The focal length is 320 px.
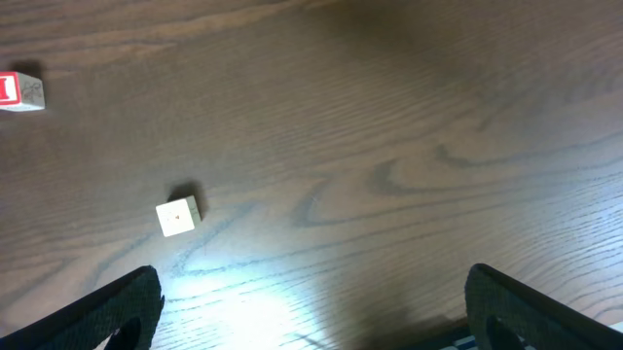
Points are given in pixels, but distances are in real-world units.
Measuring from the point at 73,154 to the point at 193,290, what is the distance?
187 mm

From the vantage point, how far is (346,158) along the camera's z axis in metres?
0.341

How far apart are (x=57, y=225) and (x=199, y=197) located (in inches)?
5.74

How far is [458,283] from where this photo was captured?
0.357 meters

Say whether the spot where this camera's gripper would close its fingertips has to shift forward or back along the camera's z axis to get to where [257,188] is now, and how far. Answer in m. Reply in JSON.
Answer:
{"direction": "forward", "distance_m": 0.240}

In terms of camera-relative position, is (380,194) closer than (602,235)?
Yes

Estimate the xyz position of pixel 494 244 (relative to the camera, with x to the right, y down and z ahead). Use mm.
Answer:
(213, 81, 358)

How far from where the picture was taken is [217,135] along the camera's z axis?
12.99 inches

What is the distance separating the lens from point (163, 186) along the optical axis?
328 millimetres

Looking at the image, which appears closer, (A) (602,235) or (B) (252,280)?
(B) (252,280)

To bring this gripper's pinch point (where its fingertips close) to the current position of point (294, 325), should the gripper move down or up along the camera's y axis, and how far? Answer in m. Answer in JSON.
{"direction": "down", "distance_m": 0.131}

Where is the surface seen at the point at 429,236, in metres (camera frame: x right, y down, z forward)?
(0.135, 0.071, 0.352)

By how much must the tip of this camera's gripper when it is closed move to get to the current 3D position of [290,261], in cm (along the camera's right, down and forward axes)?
(-1.9, 6.0, 24.7)

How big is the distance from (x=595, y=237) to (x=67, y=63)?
2.004 ft

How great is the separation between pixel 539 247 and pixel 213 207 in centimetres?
37.2

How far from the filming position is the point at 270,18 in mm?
329

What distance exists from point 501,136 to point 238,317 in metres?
0.354

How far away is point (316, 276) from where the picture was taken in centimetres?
34.4

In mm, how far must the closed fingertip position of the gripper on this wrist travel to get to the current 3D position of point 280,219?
246

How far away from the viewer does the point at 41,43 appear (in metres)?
0.313

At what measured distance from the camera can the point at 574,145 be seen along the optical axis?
1.182ft

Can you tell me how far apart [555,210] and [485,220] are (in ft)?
0.283

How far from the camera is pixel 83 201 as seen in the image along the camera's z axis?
0.322 m

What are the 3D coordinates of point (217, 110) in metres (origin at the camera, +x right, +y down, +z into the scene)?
(-0.095, -0.066, 0.329)

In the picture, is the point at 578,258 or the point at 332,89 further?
the point at 578,258
